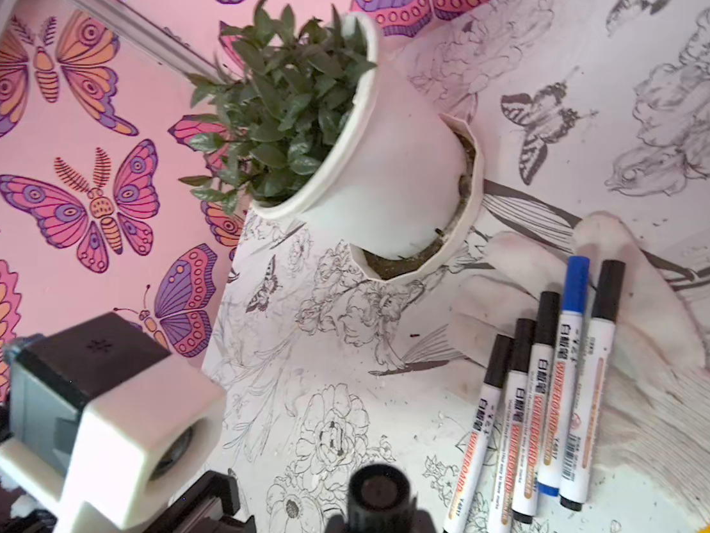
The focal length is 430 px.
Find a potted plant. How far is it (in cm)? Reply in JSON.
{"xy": [341, 154], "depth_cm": 28.8}
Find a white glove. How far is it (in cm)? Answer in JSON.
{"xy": [703, 439], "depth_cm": 21.7}
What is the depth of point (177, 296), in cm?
74.3
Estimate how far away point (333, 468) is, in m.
0.41
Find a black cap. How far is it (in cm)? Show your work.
Pixel: (550, 300)
Opposite edges: (544, 344), (551, 291)
Span in pixels = √((551 − 544)² + (344 − 291)²) = 53 px
Physical span ≈ 3.3 cm
Depth = focal length × physical span / span in pixels = 430 × 3.3 / 53 = 26.8 cm
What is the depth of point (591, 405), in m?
0.25
